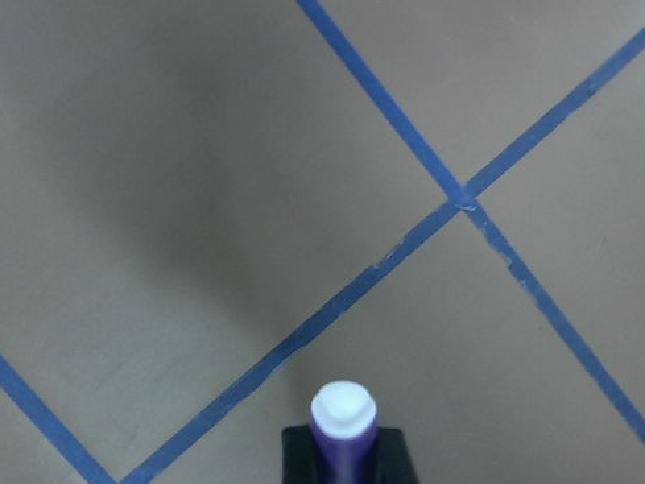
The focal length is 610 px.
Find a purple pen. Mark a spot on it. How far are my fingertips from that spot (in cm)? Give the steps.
Where the fingertips would meet: pixel (342, 467), depth ≈ 16.0 cm
Purple pen: pixel (342, 423), depth ≈ 14.6 cm
Ahead = object depth - fingertip depth = 14.6 - 16.0 = -1.4 cm
Right of the fingertips ≈ -0.1 cm
Down from the fingertips ≈ -1.5 cm
Straight-line distance = √(ahead² + right² + down²) = √((-1.4)² + (-0.1)² + (-1.5)²) = 2.1 cm
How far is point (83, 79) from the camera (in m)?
0.31
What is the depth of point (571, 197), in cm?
35.3
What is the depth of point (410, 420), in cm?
33.3
